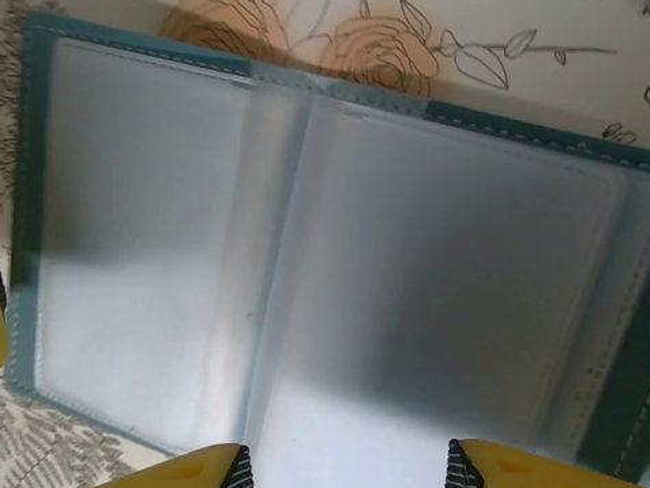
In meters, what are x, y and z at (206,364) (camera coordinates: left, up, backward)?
(0.029, -0.029, -0.130)

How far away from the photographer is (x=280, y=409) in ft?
0.405

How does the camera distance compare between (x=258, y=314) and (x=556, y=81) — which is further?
(x=258, y=314)

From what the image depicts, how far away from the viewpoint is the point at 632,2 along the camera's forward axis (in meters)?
0.090

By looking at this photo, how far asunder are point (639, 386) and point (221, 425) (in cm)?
9.3

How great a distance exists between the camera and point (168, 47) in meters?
0.124

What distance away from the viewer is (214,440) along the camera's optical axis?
0.132 m

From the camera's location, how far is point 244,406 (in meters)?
0.128

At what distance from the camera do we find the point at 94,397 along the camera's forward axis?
0.476 ft

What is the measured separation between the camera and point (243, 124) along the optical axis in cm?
11.8

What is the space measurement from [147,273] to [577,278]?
98mm

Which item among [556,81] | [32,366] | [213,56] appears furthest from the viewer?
[32,366]

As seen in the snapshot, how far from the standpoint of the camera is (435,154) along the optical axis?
10.3 centimetres

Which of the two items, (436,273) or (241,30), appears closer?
(436,273)

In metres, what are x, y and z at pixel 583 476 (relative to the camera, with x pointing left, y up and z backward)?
(-0.036, -0.032, -0.071)

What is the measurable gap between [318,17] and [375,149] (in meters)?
0.033

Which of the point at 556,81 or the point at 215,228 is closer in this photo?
the point at 556,81

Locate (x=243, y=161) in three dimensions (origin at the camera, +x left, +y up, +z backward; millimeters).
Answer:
(18, 18, -119)

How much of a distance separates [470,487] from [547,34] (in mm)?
79

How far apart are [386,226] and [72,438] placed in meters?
0.132

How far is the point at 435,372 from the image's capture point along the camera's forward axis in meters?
0.107

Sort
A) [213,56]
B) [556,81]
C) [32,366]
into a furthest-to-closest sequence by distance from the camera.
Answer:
1. [32,366]
2. [213,56]
3. [556,81]
